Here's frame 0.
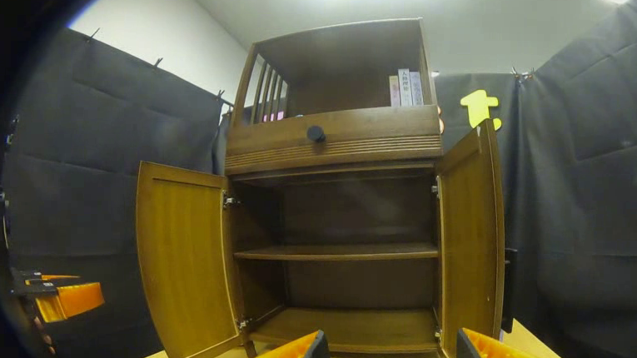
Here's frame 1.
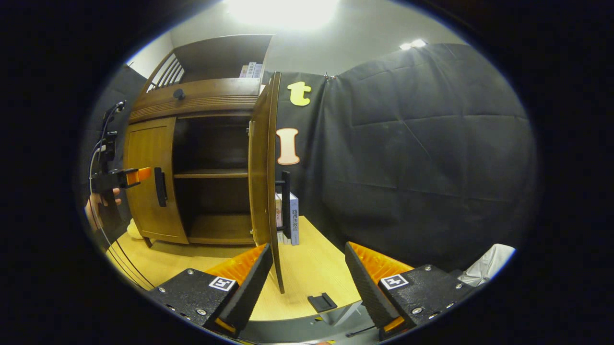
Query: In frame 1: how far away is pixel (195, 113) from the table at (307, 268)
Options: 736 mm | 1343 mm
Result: 736 mm
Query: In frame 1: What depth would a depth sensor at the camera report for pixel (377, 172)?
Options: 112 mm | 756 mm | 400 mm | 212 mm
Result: 756 mm
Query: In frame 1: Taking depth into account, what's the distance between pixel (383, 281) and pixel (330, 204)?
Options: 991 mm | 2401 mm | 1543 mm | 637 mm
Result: 991 mm
